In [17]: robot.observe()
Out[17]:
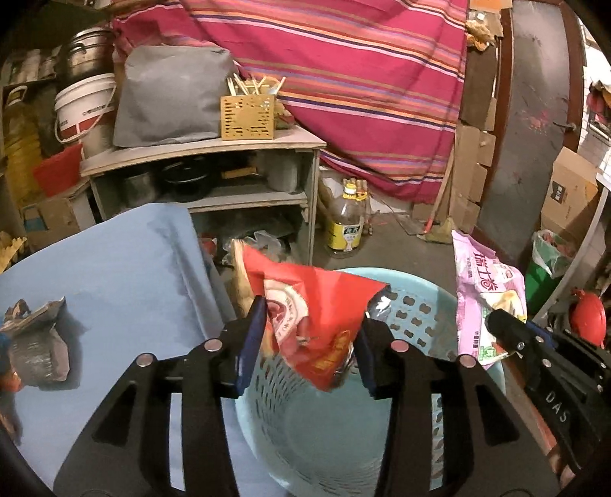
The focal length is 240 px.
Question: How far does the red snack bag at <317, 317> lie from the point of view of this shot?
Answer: 10.0 centimetres

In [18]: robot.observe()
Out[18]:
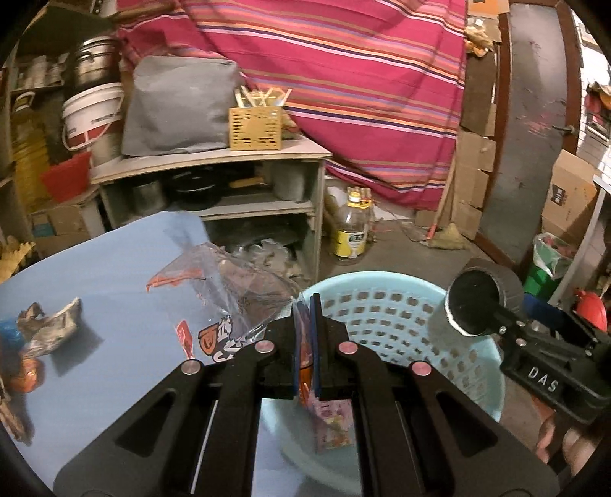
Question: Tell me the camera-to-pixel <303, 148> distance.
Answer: 68.1 centimetres

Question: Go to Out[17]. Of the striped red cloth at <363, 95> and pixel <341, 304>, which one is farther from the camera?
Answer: the striped red cloth at <363, 95>

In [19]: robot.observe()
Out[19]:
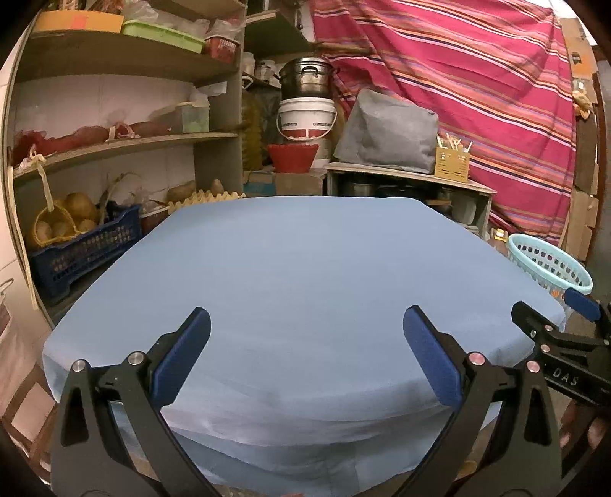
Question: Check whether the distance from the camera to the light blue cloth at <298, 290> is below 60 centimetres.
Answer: yes

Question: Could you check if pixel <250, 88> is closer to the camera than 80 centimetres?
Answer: no

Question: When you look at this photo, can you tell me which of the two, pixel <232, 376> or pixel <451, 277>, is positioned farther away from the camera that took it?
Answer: pixel <451, 277>

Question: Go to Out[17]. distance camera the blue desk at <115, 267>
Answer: 24.5 centimetres

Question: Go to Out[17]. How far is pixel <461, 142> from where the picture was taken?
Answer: 114.5 centimetres

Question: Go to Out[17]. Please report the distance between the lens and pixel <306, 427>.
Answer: 22.8 centimetres

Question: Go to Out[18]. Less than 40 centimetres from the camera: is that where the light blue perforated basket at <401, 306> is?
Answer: yes

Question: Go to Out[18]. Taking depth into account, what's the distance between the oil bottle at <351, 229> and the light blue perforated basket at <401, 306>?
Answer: 74.6 centimetres

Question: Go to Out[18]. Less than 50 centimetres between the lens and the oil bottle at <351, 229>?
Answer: no

